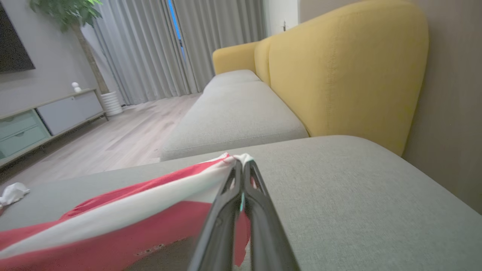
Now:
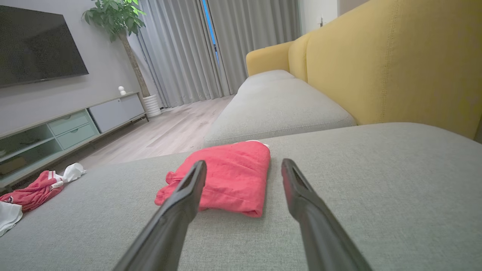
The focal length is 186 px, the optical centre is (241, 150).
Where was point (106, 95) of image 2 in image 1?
[57, 92]
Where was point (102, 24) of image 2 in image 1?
[51, 13]
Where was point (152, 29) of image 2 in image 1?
[110, 19]
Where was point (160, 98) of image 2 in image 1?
[122, 94]
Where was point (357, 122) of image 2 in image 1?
[308, 131]
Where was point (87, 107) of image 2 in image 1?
[35, 107]
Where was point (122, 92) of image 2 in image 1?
[77, 89]
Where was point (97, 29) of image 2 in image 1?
[45, 19]
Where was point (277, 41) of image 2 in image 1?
[243, 38]
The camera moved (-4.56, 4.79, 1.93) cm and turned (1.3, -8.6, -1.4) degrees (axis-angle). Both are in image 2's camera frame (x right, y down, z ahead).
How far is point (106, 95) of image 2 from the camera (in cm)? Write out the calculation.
In image 1: (57, 92)
Lens distortion: too large to triangulate
Estimated depth ≈ 271.2 cm
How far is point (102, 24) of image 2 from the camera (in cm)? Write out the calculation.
In image 1: (51, 13)
Lens distortion: too large to triangulate
Estimated depth ≈ 261.3 cm
